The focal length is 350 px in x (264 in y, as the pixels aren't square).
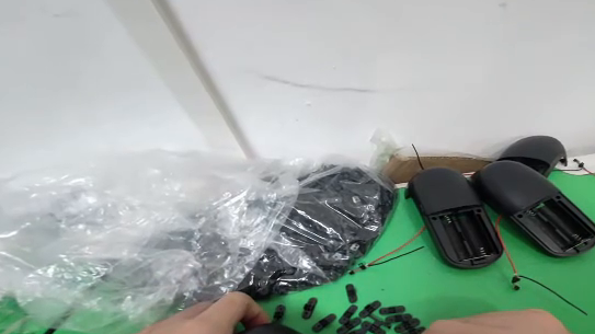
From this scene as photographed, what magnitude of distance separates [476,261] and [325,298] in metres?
0.131

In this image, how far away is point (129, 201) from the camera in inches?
10.96

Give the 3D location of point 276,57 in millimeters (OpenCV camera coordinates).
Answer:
(-11, -108, 291)

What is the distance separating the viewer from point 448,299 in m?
0.240

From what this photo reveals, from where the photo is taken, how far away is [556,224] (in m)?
0.258

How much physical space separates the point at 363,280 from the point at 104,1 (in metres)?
0.293

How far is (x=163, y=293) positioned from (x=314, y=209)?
0.136 metres

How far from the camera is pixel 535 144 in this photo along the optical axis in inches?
13.12

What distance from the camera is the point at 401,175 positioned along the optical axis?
0.367 metres

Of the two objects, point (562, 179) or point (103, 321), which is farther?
point (562, 179)

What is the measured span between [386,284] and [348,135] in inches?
7.45

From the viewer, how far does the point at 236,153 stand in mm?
333

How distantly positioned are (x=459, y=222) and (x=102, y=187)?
0.901 ft

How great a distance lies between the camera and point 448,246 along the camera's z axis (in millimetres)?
260

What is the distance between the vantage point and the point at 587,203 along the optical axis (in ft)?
0.918

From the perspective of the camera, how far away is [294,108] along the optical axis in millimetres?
324

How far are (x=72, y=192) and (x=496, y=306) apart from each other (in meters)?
0.322

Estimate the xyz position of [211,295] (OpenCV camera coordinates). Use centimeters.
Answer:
(-6.3, 13.1, 27.2)

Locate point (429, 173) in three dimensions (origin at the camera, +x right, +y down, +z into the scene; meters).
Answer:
(0.127, 0.007, 0.315)
